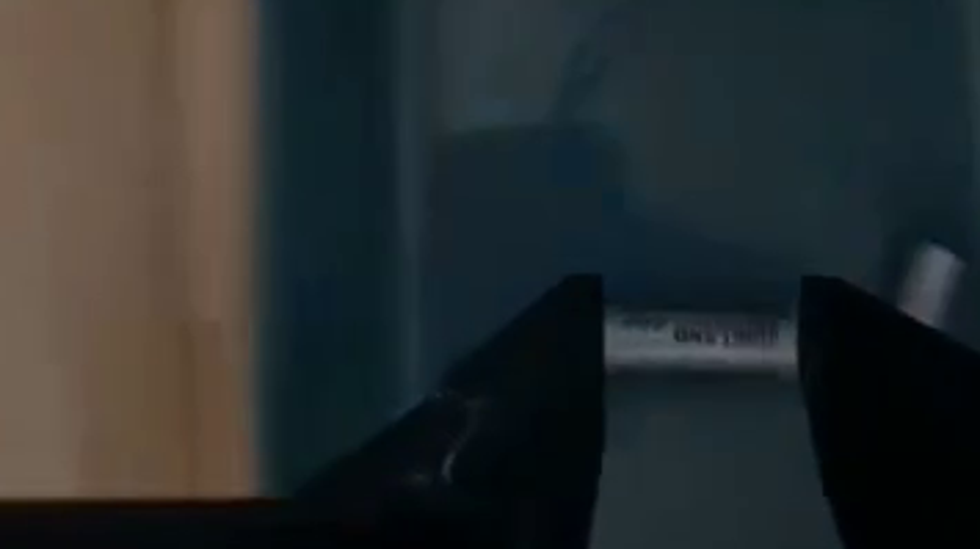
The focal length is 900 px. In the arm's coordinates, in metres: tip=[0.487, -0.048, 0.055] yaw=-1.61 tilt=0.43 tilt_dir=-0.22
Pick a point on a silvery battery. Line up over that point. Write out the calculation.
Silvery battery: pixel (691, 337)
Going straight down, the gripper lands at: (643, 277)
Offset right in the image ≈ 0.008 m
Offset up in the image ≈ -0.011 m
Image right, in the arm's axes = (cos(yaw), sin(yaw)) = (cos(-1.61), sin(-1.61)) = (-0.039, -0.999)
Image up, in the arm's axes = (-sin(yaw), cos(yaw)) = (0.999, -0.039)
Move = offset right × image right + offset up × image up = 0.008 × (-0.039, -0.999) + (-0.011) × (0.999, -0.039) = (-0.011, -0.008) m
Target = tip + move = (0.487, -0.048) + (-0.011, -0.008) = (0.476, -0.056) m
Length of the move = √((-0.011)² + (-0.008)²) = 0.014 m
Lined up before the move (within 0.02 m)? 0.014 < 0.02, so yes
